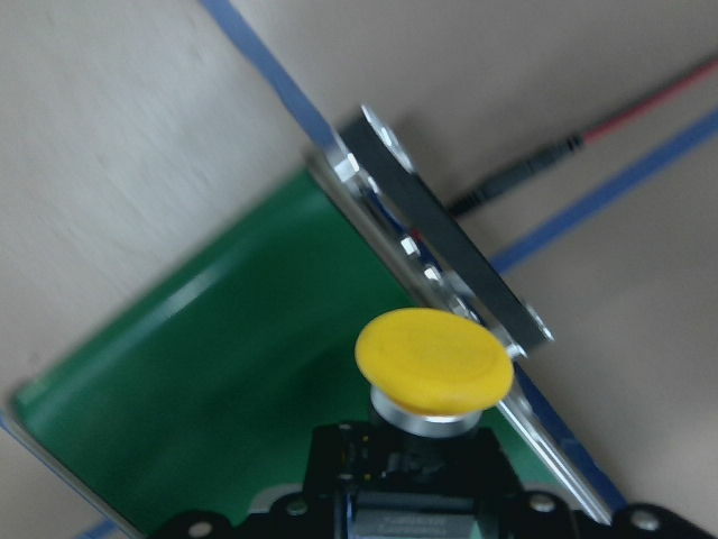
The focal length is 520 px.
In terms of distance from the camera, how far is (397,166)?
16.2 cm

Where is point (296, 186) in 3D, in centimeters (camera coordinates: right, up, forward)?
(-2.1, 2.7, 16.4)

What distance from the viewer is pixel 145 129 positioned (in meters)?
0.230

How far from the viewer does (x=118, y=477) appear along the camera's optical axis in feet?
0.668

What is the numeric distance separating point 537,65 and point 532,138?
0.029 metres

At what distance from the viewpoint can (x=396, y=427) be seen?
0.128 metres

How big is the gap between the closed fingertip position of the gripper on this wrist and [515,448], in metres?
0.055

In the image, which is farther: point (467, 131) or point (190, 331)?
point (467, 131)

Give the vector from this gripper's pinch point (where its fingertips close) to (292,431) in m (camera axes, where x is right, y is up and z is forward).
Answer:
(-0.038, -0.002, 0.033)

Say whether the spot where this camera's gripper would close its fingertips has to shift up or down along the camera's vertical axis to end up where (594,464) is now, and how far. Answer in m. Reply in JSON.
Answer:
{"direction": "down", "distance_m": 0.046}

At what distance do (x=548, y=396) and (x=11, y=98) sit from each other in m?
0.289

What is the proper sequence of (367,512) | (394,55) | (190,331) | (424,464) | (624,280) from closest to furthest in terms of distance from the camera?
1. (367,512)
2. (424,464)
3. (190,331)
4. (394,55)
5. (624,280)

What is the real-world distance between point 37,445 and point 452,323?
0.170 metres

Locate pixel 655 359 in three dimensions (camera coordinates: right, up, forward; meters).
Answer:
(0.145, -0.044, 0.256)

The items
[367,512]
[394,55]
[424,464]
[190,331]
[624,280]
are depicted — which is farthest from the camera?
[624,280]

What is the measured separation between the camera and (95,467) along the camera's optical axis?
7.97 inches

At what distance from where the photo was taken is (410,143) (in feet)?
0.741

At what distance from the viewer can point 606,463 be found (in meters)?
0.278

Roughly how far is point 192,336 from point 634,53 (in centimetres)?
20.5

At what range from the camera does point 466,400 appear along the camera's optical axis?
4.75 inches

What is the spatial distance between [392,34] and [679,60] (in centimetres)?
11.7

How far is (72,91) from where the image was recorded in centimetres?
22.6

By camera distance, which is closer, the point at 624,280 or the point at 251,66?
the point at 251,66

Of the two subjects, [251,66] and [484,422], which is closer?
[484,422]

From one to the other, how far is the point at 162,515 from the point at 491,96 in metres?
0.219

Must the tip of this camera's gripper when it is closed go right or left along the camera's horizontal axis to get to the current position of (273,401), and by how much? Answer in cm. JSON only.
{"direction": "left", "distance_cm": 4.5}

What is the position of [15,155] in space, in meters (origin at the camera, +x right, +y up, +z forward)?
(-0.159, 0.053, 0.237)
